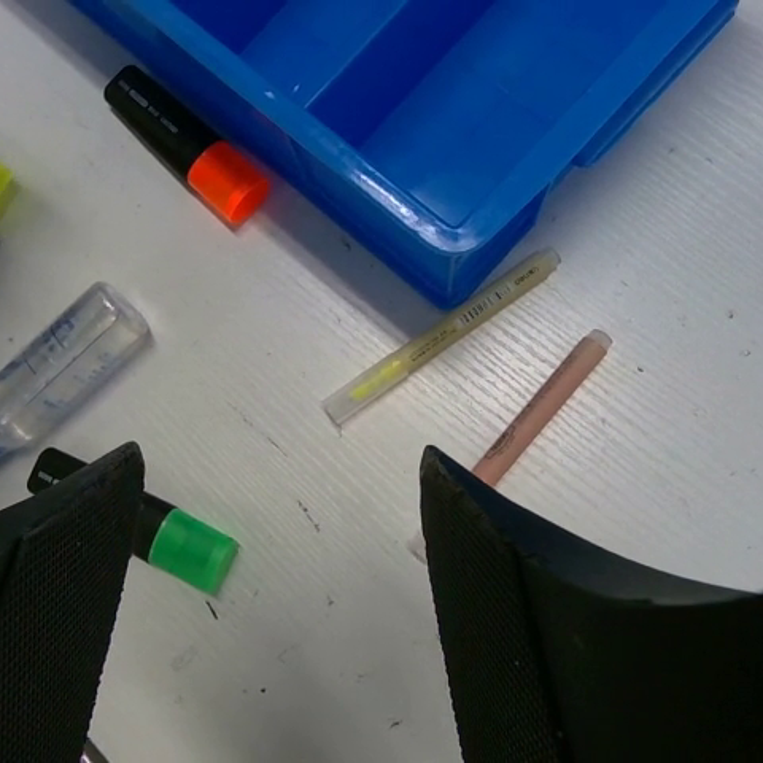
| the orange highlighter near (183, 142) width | 0.027m |
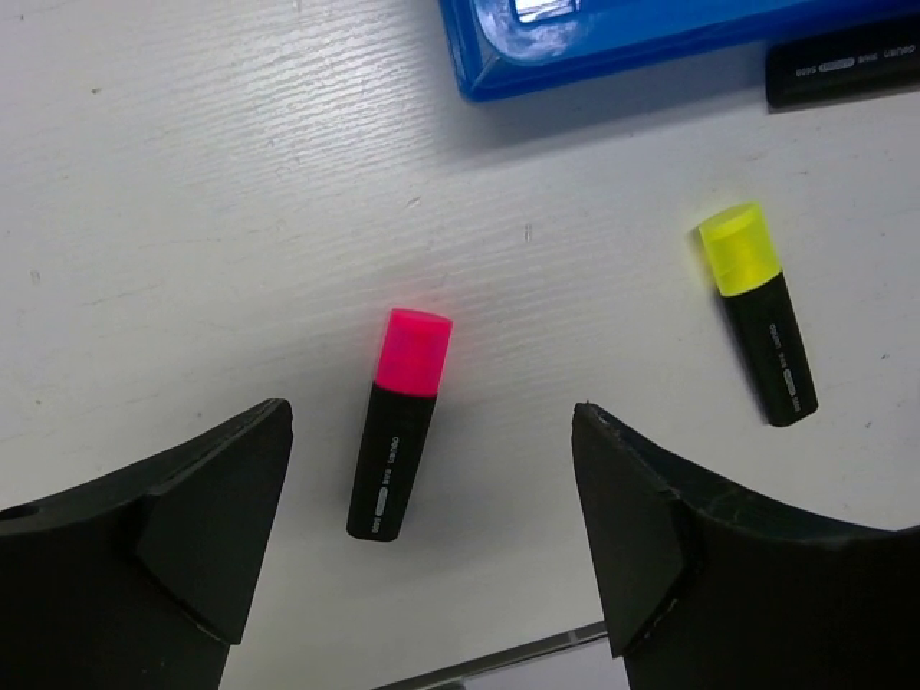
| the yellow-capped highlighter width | 0.026m |
